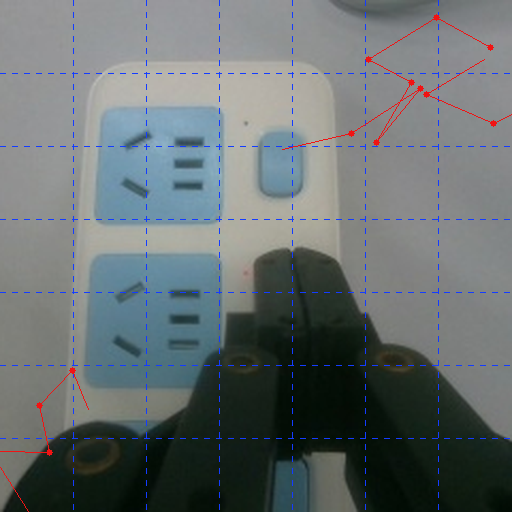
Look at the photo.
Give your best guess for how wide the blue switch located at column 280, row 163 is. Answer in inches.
0.5 in

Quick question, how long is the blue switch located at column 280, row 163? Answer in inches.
0.7 in

